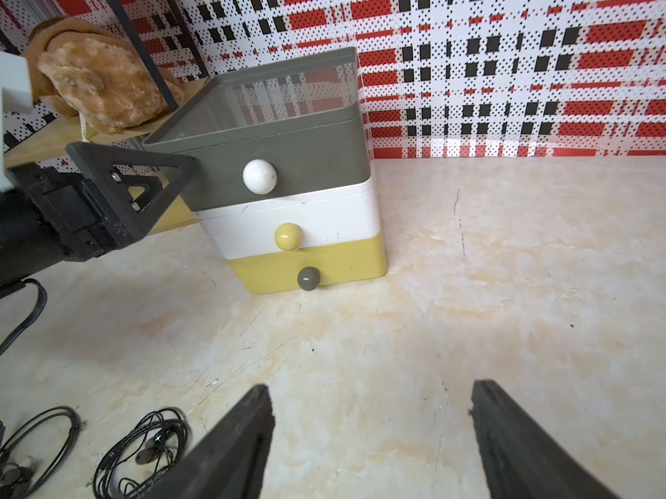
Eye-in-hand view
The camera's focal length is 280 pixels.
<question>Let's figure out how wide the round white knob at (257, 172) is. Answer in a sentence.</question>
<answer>The round white knob at (257, 172) has a width of 3.0 centimeters.</answer>
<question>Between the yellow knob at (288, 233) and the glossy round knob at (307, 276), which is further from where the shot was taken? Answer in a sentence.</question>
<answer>Looking at the glossy round knob at (307, 276) and the yellow knob at (288, 233), the one further back is the glossy round knob.</answer>
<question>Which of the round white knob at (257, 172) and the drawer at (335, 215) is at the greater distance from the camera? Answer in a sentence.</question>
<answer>Seen from the camera, of the round white knob at (257, 172) and the drawer at (335, 215) the further one is the drawer.</answer>
